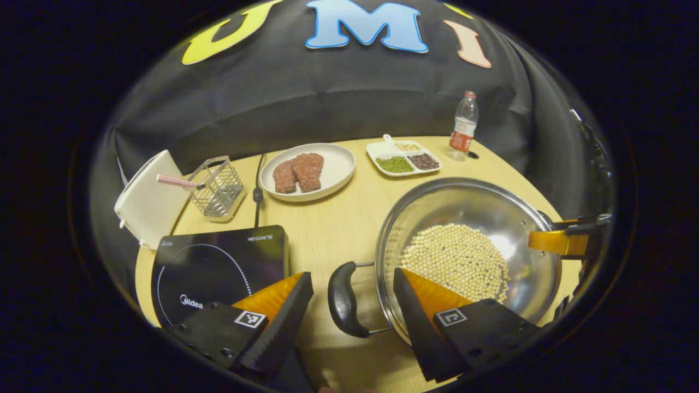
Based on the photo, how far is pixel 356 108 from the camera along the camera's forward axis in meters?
0.450

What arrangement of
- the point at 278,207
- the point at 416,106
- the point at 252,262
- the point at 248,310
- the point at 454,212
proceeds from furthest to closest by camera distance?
the point at 416,106 > the point at 278,207 > the point at 454,212 > the point at 252,262 > the point at 248,310

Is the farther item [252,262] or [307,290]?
[252,262]

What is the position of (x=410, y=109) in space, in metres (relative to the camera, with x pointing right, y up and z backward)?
(0.195, 0.321, -0.462)

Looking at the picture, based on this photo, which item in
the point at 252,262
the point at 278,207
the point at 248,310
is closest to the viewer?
the point at 248,310

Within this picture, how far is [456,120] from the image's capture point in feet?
1.155

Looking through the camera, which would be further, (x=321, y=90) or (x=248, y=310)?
(x=321, y=90)

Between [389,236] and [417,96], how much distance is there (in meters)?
0.500

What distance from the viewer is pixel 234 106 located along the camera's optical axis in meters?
0.369

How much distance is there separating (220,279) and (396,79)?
0.610 meters

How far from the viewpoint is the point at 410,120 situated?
495mm

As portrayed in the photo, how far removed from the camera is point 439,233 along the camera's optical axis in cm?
23.1

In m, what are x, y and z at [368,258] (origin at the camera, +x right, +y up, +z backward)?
(0.027, -0.094, -0.227)

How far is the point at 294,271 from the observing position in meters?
0.215

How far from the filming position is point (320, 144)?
44.1 cm

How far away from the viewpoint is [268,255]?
0.584ft

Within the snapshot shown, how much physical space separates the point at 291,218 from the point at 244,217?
0.344 ft

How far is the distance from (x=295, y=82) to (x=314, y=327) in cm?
59.5

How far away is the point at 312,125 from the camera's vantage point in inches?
18.78

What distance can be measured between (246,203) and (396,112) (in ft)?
1.657

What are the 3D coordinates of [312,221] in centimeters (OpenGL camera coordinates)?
(-6.2, -4.4, -28.5)

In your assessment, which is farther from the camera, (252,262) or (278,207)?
(278,207)

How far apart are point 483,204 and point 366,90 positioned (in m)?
0.427
